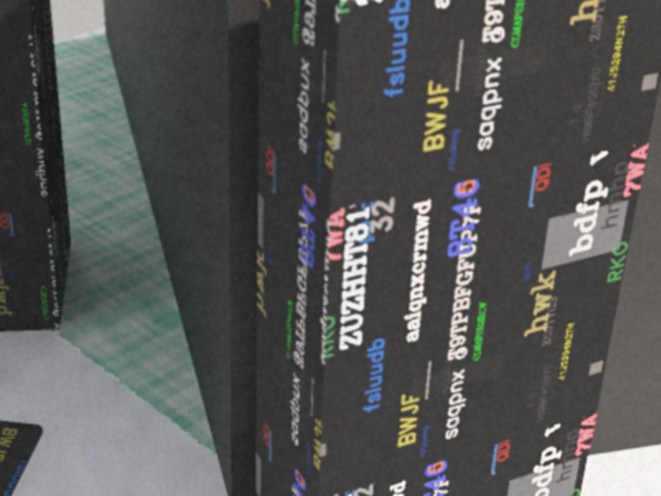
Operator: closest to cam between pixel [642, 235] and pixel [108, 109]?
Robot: pixel [642, 235]
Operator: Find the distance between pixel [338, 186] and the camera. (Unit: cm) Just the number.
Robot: 24.1
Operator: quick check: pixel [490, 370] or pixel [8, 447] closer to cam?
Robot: pixel [490, 370]
